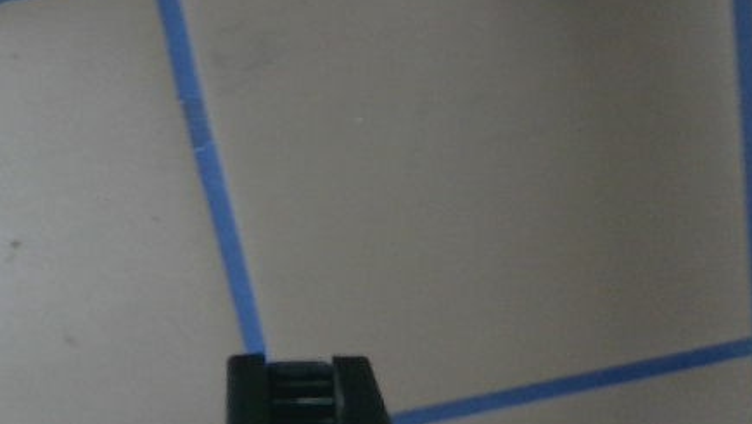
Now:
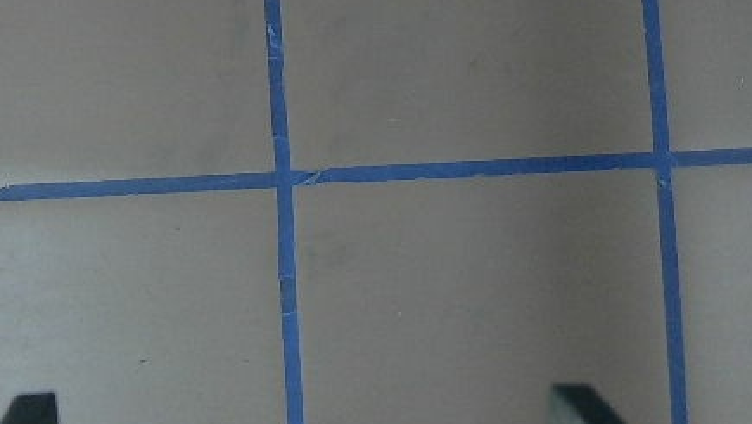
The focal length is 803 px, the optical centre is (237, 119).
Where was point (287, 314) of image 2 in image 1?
[199, 147]
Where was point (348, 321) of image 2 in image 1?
[285, 141]
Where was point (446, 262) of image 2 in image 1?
[415, 36]
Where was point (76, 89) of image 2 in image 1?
out of view
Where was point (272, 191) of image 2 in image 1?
out of view
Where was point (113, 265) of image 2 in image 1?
out of view
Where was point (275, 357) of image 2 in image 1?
[193, 206]
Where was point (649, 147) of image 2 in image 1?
out of view
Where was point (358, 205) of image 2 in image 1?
out of view
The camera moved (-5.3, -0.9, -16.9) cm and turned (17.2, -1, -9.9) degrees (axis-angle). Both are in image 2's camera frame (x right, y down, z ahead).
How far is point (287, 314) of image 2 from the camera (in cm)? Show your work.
In image 1: (199, 147)
Lens distortion: small
Without the rotation = (199, 147) rotated by (-17.2, 1, 9.9) degrees = (185, 391)
Parallax in x = 185 - 287 = -102 px
Pixels from centre = 185 - 237 = -52 px
Depth = (focal length * move right - pixels from centre * move ahead) / parallax = (803 * (-5.3) - (-52) * (-16.9)) / (-102) = (-4255.9 - 878.8) / (-102) = -5134.7 / (-102) = 50.3 cm
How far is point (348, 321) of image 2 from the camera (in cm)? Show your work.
In image 1: (285, 141)
Lens distortion: small
Without the rotation = (285, 141) rotated by (-17.2, 1, 9.9) degrees = (276, 401)
Parallax in y = 401 - 321 = 80 px
Pixels from centre = 401 - 119 = 282 px
Depth = (focal length * move down - pixels from centre * move ahead) / parallax = (803 * (-0.9) - 282 * (-16.9)) / 80 = (-722.7 - (-4765.8)) / 80 = 4043.1 / 80 = 50.5 cm
